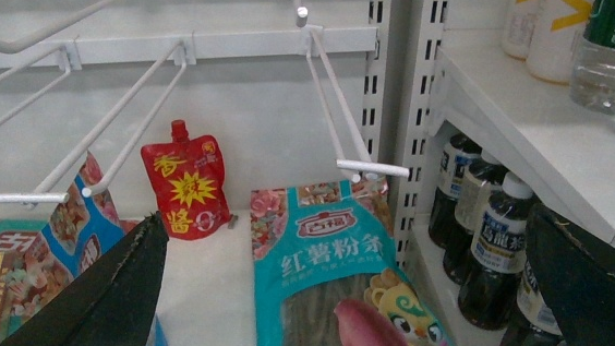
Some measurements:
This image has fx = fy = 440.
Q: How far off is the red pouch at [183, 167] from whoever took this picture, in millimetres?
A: 552 mm
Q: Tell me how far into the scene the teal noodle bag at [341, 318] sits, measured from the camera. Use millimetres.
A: 429 mm
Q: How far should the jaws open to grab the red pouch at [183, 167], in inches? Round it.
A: 4 in
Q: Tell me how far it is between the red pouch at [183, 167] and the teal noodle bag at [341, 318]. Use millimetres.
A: 265 mm
